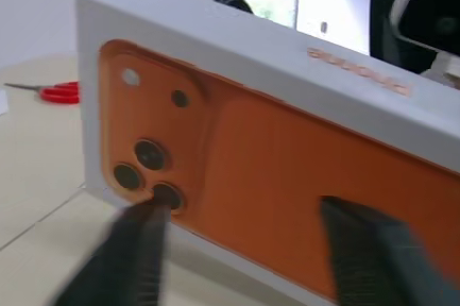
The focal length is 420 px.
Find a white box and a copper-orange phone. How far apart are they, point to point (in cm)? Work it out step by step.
White box: at (415, 123), depth ≈ 11.4 cm
Copper-orange phone: at (232, 147), depth ≈ 14.9 cm
Gap in the image plane ≈ 4.8 cm
Depth gap = 14.9 − 11.4 = 3.5 cm
Distance = √(gap in the image plane² + depth gap²) = √(4.8² + 3.5²) = 5.9 cm
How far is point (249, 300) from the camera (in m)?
0.21
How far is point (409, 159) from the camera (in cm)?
11.9
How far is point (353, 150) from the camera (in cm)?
12.6
